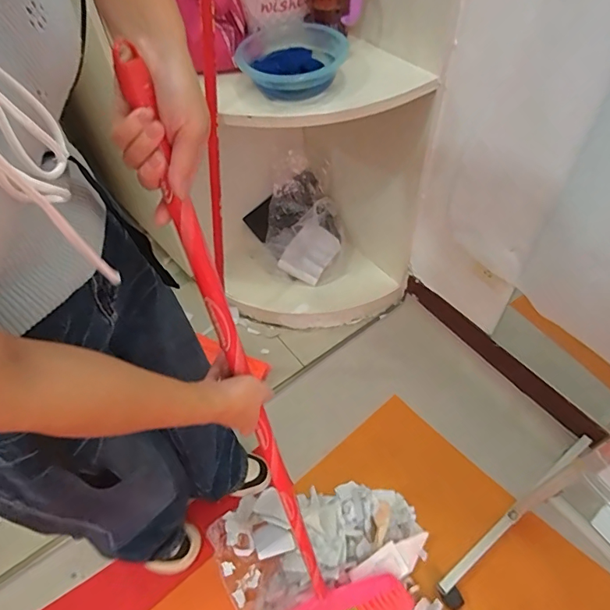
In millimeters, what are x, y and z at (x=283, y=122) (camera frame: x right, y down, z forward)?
(-39, -335, 843)

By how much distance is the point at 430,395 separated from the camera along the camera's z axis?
1228mm

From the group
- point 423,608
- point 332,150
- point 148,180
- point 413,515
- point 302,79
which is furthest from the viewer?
point 332,150

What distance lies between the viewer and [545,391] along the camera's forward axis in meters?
1.107

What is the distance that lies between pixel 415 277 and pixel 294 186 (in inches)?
17.33

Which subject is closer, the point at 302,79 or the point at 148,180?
the point at 148,180

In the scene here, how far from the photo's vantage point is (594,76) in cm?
70.9

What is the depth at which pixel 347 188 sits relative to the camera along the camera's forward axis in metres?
1.320

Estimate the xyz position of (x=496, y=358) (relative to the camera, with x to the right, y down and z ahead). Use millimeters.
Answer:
(497, 139, 1188)

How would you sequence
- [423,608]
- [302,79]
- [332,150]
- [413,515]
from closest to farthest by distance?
1. [302,79]
2. [423,608]
3. [413,515]
4. [332,150]

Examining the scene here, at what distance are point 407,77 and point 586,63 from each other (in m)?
0.310

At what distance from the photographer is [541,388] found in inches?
43.75

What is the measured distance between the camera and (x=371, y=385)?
4.137ft

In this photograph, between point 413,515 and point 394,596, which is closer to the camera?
point 394,596

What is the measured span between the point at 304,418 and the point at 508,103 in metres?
0.840

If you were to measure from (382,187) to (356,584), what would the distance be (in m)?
0.930

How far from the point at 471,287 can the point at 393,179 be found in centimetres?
33.9

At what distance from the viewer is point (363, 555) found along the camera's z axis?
36.85 inches

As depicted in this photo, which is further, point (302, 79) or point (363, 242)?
point (363, 242)

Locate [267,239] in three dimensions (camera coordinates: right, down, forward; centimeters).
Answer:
(-11.4, -19.6, 137.6)

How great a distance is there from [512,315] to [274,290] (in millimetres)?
725

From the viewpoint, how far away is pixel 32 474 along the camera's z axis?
0.468 m

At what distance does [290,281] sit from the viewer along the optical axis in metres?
1.360
